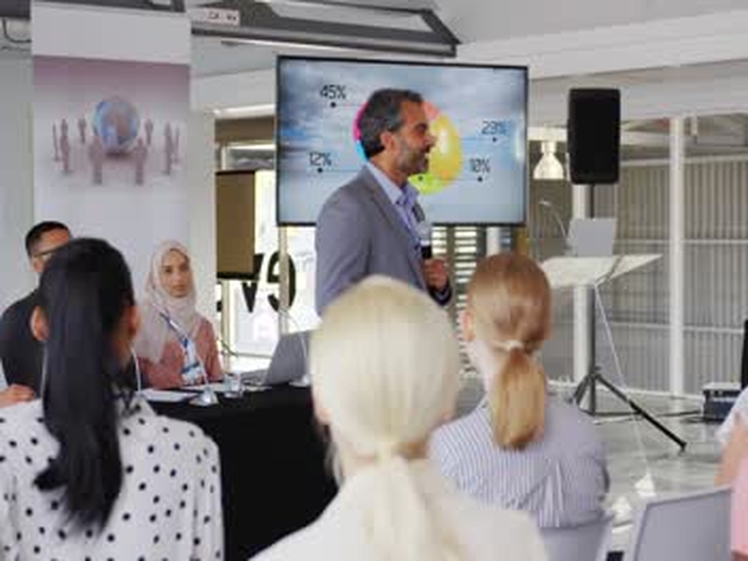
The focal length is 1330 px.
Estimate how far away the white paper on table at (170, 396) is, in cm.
481.8
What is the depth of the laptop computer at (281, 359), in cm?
532.4
